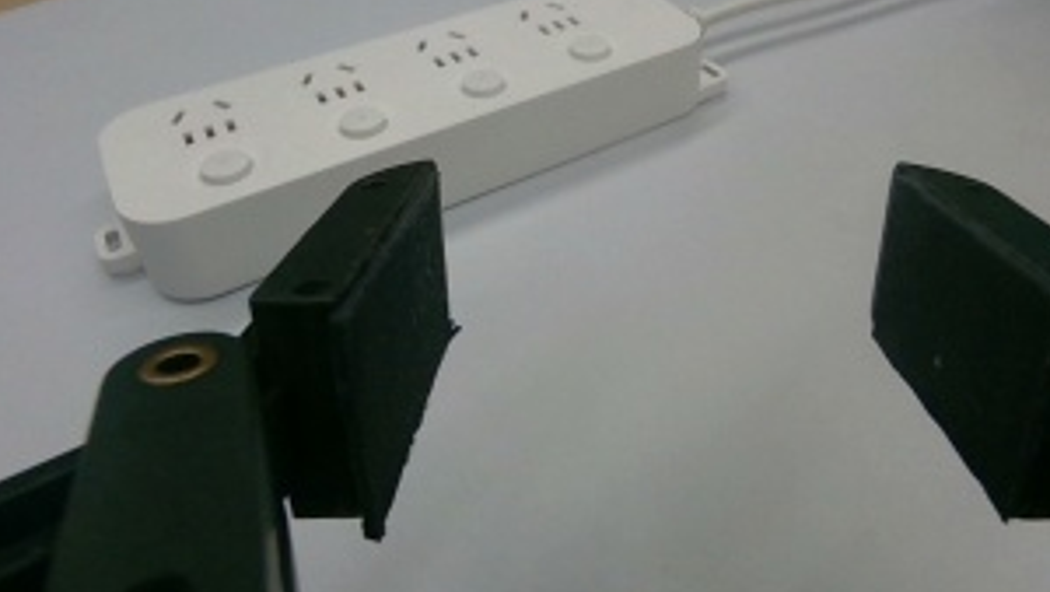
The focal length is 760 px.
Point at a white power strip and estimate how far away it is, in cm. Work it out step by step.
Pixel: (512, 85)
Edges: (121, 217), (697, 52)
Span in pixels = sqrt((697 - 121)^2 + (217 - 52)^2) = 599 px
True span: about 19.2 cm
Depth = focal length * true span / span in pixels = 760 * 19.2 / 599 = 24.4 cm
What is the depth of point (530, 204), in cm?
25.8
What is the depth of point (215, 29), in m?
0.353
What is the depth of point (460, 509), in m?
0.175
